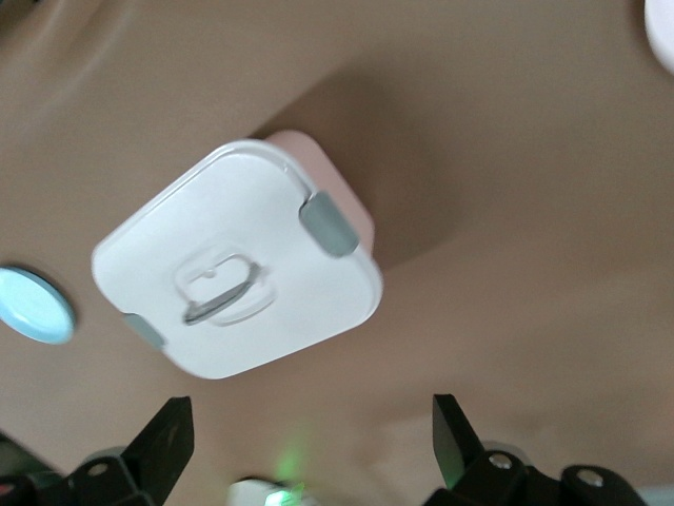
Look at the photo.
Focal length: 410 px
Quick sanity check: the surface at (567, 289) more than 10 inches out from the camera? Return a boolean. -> true
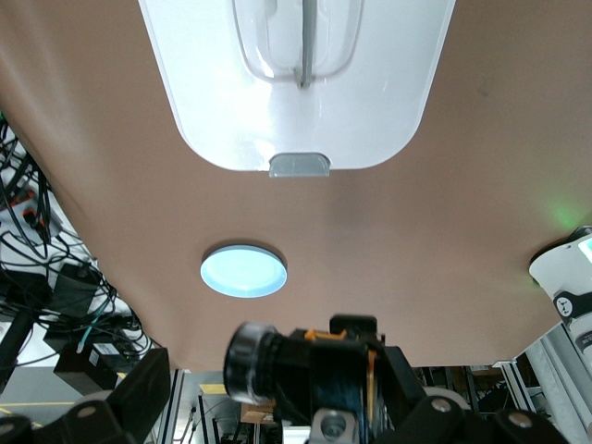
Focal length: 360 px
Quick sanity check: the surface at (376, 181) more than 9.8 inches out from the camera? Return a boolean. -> true
